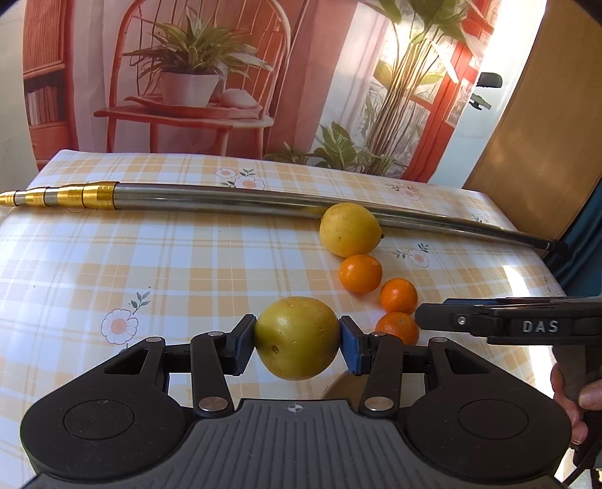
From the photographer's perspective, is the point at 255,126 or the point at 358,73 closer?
the point at 358,73

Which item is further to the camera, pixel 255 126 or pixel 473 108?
pixel 473 108

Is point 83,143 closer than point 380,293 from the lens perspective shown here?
No

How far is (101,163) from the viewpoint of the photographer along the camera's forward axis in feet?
1.03

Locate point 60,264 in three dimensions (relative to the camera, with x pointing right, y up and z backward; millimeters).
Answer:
(-216, -10, -192)

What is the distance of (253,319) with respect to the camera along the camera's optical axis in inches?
5.24

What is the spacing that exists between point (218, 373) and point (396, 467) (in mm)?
53

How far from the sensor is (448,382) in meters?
0.06

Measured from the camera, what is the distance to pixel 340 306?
0.24m

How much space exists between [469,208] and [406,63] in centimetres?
38.0

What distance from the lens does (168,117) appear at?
0.57 meters

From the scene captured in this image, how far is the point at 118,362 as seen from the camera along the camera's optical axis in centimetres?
7.2

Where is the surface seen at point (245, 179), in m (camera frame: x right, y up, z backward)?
(-0.065, 0.094, -0.350)

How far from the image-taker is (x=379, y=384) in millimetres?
67

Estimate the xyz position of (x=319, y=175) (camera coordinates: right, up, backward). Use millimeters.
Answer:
(35, 117, -409)

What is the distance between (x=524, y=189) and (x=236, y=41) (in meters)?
0.76

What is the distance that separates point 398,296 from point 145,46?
682 mm

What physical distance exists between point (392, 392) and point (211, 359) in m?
0.05

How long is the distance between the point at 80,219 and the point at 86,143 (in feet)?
1.74

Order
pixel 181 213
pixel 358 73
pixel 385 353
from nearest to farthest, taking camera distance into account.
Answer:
pixel 385 353
pixel 181 213
pixel 358 73

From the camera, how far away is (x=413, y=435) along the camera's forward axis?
47mm

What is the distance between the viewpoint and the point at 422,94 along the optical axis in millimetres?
584

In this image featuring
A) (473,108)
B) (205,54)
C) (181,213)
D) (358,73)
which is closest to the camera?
(181,213)
